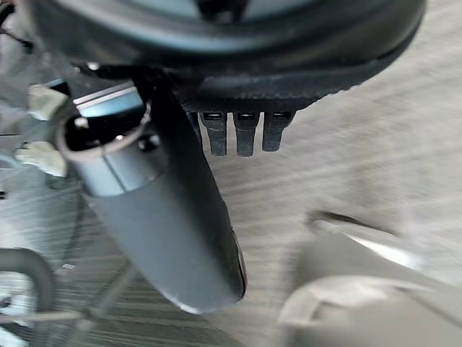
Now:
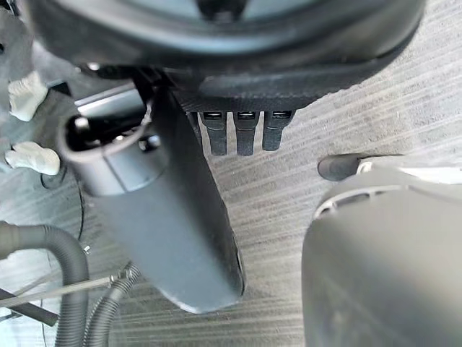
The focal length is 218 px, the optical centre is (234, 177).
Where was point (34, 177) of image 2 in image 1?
[41, 176]
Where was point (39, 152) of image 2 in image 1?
[48, 153]
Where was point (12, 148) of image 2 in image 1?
[24, 147]
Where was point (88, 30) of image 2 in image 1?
on the gripper
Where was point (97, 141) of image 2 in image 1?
on the gripper
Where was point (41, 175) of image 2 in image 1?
[46, 175]
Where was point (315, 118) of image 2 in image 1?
[311, 172]
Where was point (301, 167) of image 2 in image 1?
[291, 217]
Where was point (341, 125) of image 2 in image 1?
[336, 184]
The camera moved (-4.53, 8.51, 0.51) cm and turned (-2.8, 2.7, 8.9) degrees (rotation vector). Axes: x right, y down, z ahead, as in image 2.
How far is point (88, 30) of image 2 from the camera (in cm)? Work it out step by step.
Match in image 1: it moves with the camera, so can't triangulate
Depth by eye ≈ 4.3 cm
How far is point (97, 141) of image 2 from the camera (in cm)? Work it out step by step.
Match in image 1: it moves with the camera, so can't triangulate
Depth by eye ≈ 5.7 cm
